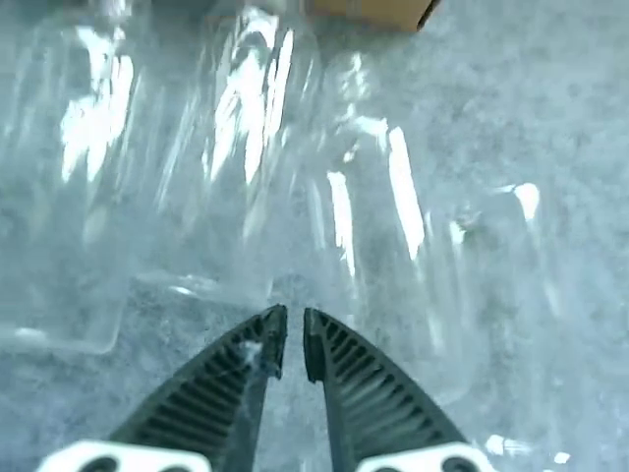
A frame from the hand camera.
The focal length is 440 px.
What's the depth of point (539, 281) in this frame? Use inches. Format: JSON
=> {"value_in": 7.1}
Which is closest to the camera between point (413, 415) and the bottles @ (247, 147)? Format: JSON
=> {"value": "point (413, 415)"}
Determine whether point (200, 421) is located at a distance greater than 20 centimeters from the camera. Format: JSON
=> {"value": false}
